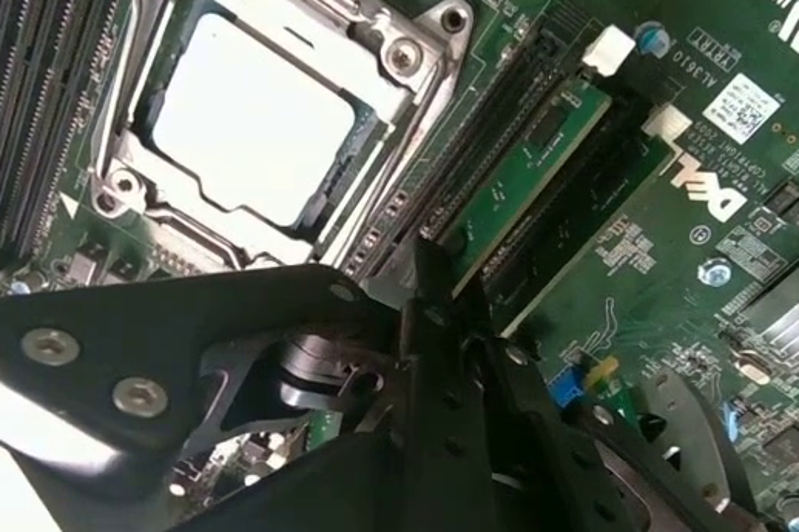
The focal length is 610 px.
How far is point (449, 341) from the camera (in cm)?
11.8
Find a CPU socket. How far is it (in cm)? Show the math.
Position in the image: (275, 97)
Edges: (120, 68), (413, 155)
Apparent size = √((413 − 120)² + (155 − 68)²) = 306 px
Actual size ≈ 7.7 cm
Distance from the camera = focal length × actual size / apparent size = 610 × 7.7 / 306 = 15.3 cm
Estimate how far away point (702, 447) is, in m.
0.128
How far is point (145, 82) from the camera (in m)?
0.153
